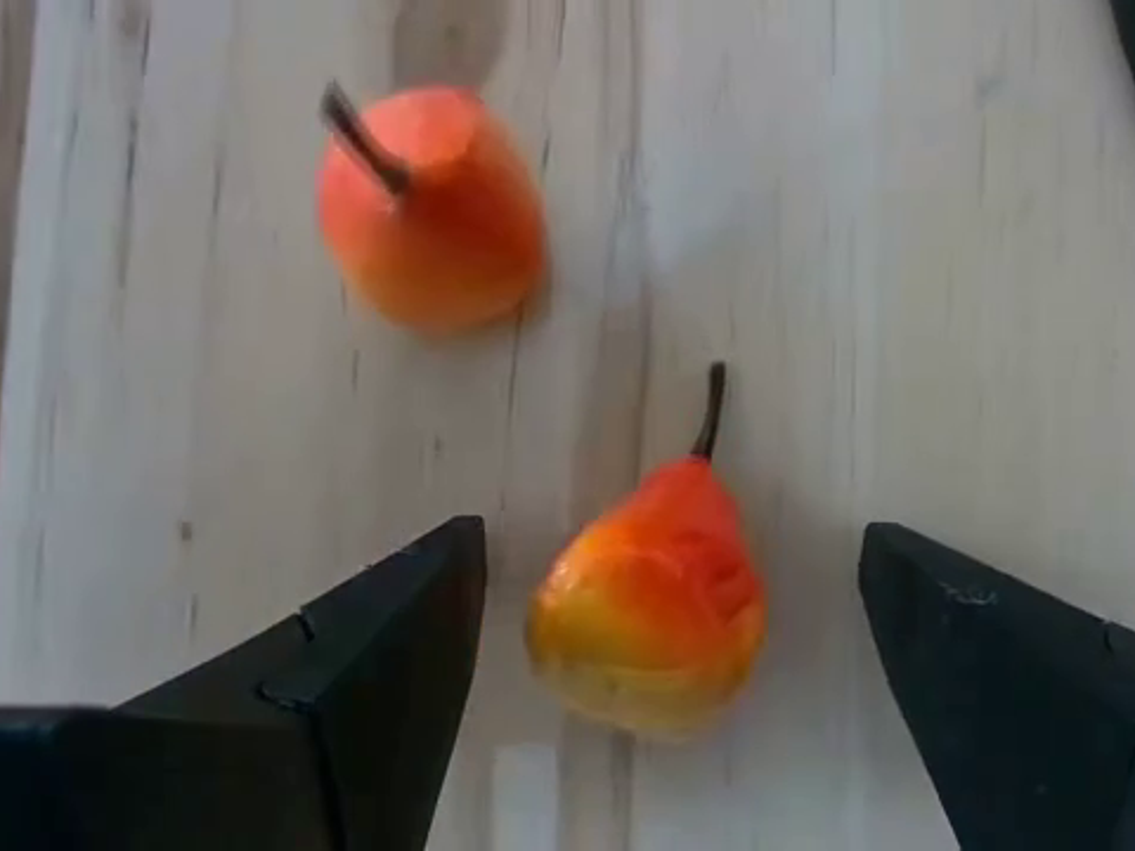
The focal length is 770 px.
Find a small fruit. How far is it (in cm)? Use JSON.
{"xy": [433, 225], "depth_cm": 8.7}
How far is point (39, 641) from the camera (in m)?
0.11
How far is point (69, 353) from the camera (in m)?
0.12
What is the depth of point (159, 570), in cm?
11.4
